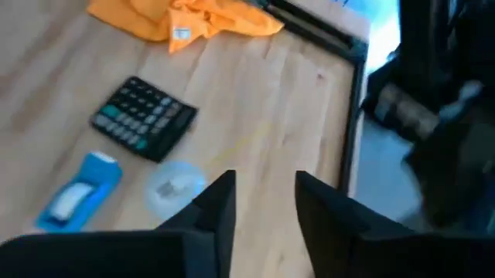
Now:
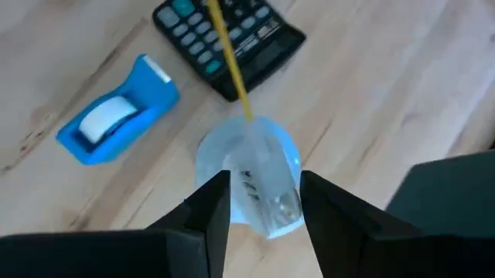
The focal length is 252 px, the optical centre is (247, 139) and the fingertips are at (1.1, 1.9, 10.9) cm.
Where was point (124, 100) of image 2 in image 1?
[81, 184]
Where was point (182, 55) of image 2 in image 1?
[117, 143]
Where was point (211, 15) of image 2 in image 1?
[131, 112]
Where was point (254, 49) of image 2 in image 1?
[167, 125]
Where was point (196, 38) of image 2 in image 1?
[124, 129]
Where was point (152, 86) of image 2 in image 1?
[100, 169]
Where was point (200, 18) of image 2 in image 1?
[124, 115]
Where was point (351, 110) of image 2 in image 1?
[245, 144]
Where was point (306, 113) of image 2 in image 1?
[215, 154]
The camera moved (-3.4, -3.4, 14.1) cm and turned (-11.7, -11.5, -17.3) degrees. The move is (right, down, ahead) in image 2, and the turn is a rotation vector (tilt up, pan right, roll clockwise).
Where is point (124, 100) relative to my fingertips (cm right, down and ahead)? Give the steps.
Match in image 1: (81, 184)
Lens distortion: small
Without the rotation = (81, 184) rotated by (11.7, 11.5, 17.3) degrees = (147, 92)
Parallax in x = 147 − 124 = 23 px
Pixels from centre = 147 − 247 = -100 px
Depth = (focal length × move right − pixels from centre × move ahead) ÷ parallax = (252 × (-3.4) − (-100) × 14.1) ÷ 23 = (-856.8 − (-1410)) ÷ 23 = 553.2 ÷ 23 = 24.1 cm
Right of the camera ≈ -11.9 cm
Down from the camera ≈ -3.8 cm
From the fingertips = (right, down, depth) − fingertips = (-11.9, -3.8, 24.1) − (1.1, 1.9, 10.9) = (-13.0, -5.7, 13.2) cm
Between the fingers? no
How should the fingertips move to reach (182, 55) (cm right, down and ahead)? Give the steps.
Match in image 1: (117, 143)
Lens distortion: small
Without the rotation = (117, 143) rotated by (11.7, 11.5, 17.3) degrees = (184, 63)
Parallax in y = 63 − 55 = 8 px, too small to triangulate
Estimated depth ≈ 28.3 cm
Right of the camera = (x − centre x) × depth ÷ focal length = (182 − 247) × 28.3 ÷ 252 = -7.3 cm
Down from the camera = (y − centre y) × depth ÷ focal length = (55 − 139) × 28.3 ÷ 252 = -9.4 cm
From the fingertips = (right, down, depth) − fingertips = (-7.3, -9.4, 28.3) − (1.1, 1.9, 10.9) = (-8.4, -11.3, 17.4) cm
Between the fingers? no
